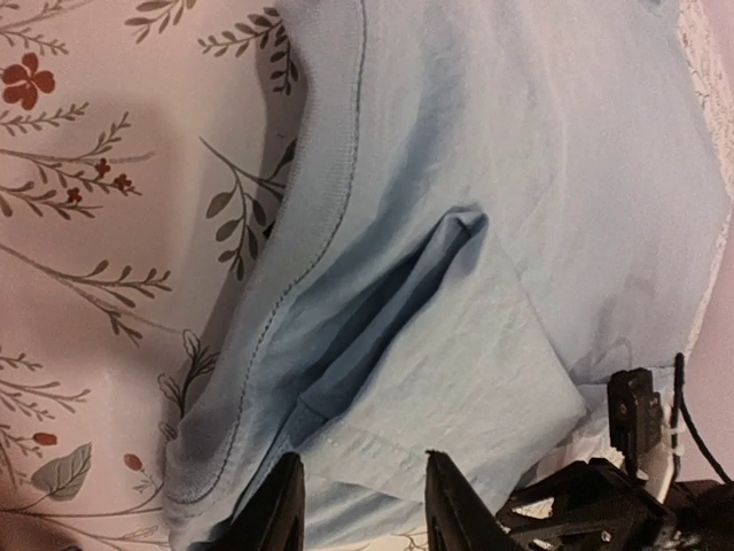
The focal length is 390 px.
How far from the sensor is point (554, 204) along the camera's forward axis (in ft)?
0.558

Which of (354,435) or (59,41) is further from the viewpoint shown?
(354,435)

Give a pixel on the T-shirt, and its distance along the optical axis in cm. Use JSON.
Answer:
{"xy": [515, 207], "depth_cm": 15.6}

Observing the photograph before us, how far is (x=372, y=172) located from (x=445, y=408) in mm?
99

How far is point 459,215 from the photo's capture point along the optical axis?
133 millimetres

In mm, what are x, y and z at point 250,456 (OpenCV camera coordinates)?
(-36, 59, 111)

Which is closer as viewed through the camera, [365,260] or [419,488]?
[365,260]

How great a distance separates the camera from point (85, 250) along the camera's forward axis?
0.274 ft

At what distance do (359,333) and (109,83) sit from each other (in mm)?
104

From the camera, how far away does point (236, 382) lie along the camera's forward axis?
0.103 meters

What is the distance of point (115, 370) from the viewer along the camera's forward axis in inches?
3.74

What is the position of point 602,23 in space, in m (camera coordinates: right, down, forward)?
(0.133, -0.137, 0.159)

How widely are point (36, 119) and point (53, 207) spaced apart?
2.3 centimetres

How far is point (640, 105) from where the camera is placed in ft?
0.650

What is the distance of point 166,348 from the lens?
102 mm

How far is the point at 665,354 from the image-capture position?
391mm

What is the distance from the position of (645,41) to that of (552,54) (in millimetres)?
130

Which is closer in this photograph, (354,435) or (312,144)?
(312,144)
